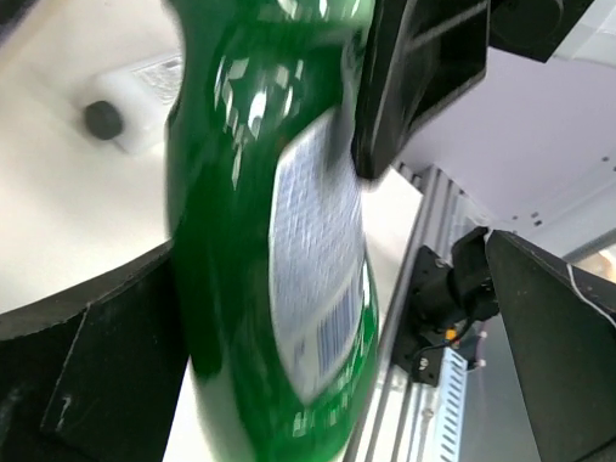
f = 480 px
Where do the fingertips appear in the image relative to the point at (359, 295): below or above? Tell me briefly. In the image, the fingertips are above the point at (359, 295).
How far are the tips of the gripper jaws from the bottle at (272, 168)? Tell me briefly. The distance from the fingertips to the bottle at (272, 168) is 0.053 meters.
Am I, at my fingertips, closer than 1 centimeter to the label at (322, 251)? no
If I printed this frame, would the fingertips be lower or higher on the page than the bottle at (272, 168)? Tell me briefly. The fingertips are lower in the frame.
